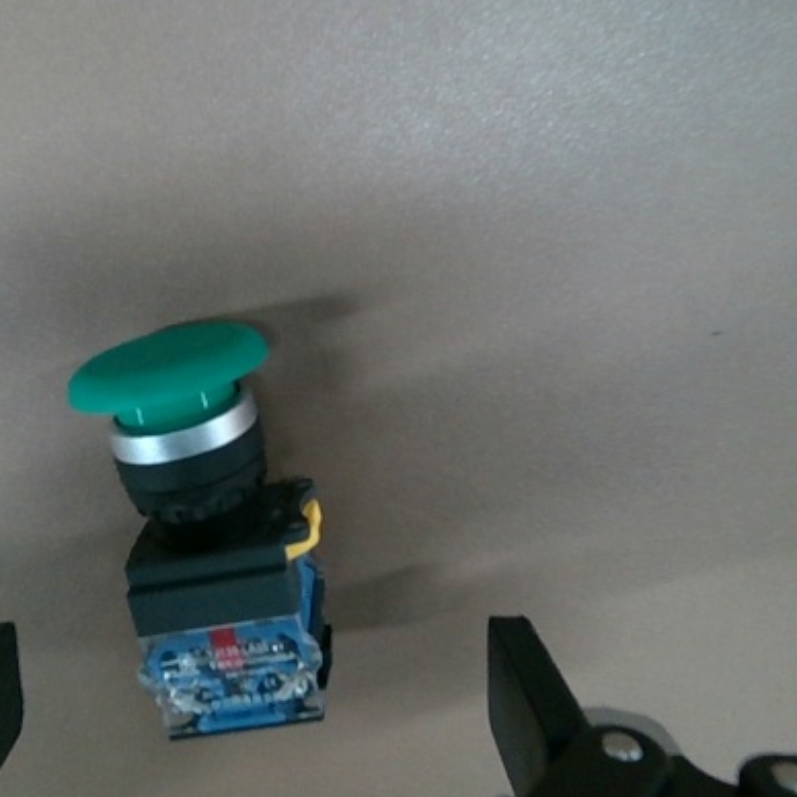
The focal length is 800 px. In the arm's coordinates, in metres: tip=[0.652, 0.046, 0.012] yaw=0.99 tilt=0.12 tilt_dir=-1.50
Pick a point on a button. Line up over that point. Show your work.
Button: pixel (198, 528)
Spot straight below the gripper: (254, 633)
Error right in the picture ≈ -0.010 m
Error up in the picture ≈ 0.026 m
Picture right, in the arm's axes = (cos(yaw), sin(yaw)) = (cos(0.99), sin(0.99)) = (0.549, 0.836)
Picture up, in the arm's axes = (-sin(yaw), cos(yaw)) = (-0.836, 0.549)
Move = error right * picture right + error up * picture up = -0.010 * (0.549, 0.836) + 0.026 * (-0.836, 0.549) = (-0.027, 0.006) m
New position = tip + move = (0.652, 0.046) + (-0.027, 0.006) = (0.625, 0.052) m
Distance to move = sqrt((-0.027)^2 + 0.006^2) = 0.028 m
Already lined up (within 0.02 m)? 0.028 >= 0.02, so no
